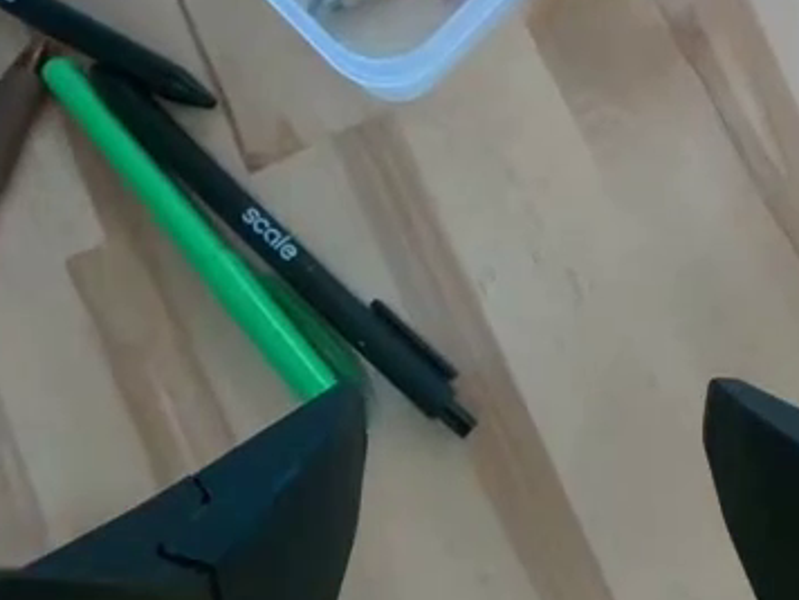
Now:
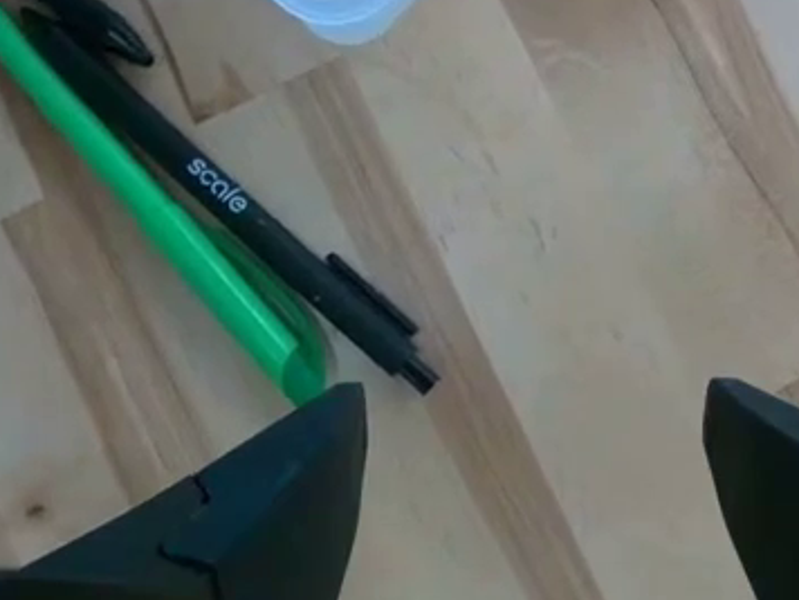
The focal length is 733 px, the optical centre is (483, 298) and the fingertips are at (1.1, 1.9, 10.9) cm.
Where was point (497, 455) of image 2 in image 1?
[533, 500]
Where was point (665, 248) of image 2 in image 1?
[700, 300]
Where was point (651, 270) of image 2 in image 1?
[686, 322]
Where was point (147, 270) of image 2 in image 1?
[200, 313]
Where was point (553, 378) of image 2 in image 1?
[588, 426]
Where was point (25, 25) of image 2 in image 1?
[95, 80]
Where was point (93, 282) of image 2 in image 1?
[149, 322]
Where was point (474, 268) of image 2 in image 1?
[513, 316]
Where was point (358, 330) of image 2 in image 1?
[400, 374]
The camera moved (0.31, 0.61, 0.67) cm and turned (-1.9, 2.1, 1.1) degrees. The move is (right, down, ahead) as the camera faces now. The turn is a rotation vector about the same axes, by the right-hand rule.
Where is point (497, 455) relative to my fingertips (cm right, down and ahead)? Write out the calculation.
In image 1: (533, 500)
Lens distortion: small
Corrected for the turn = (533, 500) rotated by (1.9, -2.1, -1.1) degrees = (509, 473)
Parallax in y = 473 − 455 = 18 px
Pixels from centre = 473 − 298 = 175 px
Depth = (focal length × move down − pixels from centre × move ahead) / parallax = (733 × 0.61 − 175 × 0.67) / 18 = (447.13 − 117.25) / 18 = 329.88 / 18 = 18.3 cm
Right of the camera = (x − centre x) × depth / focal length = (497 − 483) × 18.3 / 733 = 0.3 cm
Down from the camera = (y − centre y) × depth / focal length = (455 − 298) × 18.3 / 733 = 3.9 cm
From the fingertips = (right, down, depth) − fingertips = (0.3, 3.9, 18.3) − (1.1, 1.9, 10.9) = (-0.8, 2.0, 7.4) cm
Is that point where the fingertips would close? no
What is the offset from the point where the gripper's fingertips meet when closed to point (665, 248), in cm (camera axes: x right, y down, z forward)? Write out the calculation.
In image 1: (700, 300)
Lens distortion: small
Corrected for the turn = (700, 300) rotated by (1.9, -2.1, -1.1) degrees = (671, 272)
Parallax in y = 272 − 248 = 24 px
Pixels from centre = 272 − 298 = -26 px
Depth = (focal length × move down − pixels from centre × move ahead) / parallax = (733 × 0.61 − (-26) × 0.67) / 24 = (447.13 − (-17.42)) / 24 = 464.55 / 24 = 19.4 cm
Right of the camera = (x − centre x) × depth / focal length = (665 − 483) × 19.4 / 733 = 4.8 cm
Down from the camera = (y − centre y) × depth / focal length = (248 − 298) × 19.4 / 733 = -1.3 cm
From the fingertips = (right, down, depth) − fingertips = (4.8, -1.3, 19.4) − (1.1, 1.9, 10.9) = (3.7, -3.2, 8.5) cm
Is that point where the fingertips would close? no
